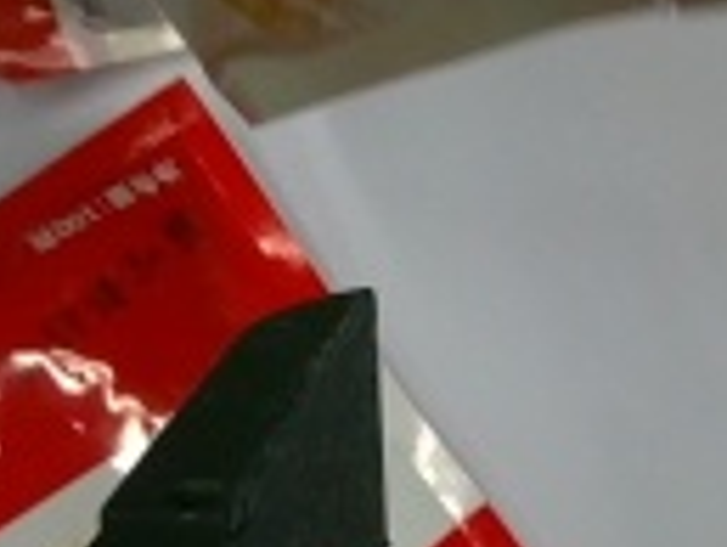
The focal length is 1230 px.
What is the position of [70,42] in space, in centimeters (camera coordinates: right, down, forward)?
(-6.7, -5.4, 30.8)

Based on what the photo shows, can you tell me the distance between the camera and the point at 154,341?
0.921ft

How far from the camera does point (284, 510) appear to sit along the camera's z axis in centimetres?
7.9

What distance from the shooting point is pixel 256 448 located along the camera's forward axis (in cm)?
7.8

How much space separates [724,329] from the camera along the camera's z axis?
1.072 ft

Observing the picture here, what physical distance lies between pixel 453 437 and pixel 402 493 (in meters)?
0.02

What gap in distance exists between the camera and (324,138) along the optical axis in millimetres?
323

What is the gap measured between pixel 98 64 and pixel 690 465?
17.8cm

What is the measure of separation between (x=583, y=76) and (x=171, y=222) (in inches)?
4.93

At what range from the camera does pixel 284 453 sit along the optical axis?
8.0cm

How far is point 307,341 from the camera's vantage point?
0.09m

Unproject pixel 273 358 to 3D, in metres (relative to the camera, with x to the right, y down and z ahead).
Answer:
(-0.006, 0.006, 0.091)

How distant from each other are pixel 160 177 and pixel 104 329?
0.04 m

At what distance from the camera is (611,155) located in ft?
1.11

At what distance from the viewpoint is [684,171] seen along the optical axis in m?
0.34

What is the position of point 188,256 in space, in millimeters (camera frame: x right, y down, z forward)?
(-38, -4, 290)

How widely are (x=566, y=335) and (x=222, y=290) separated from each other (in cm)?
8.9
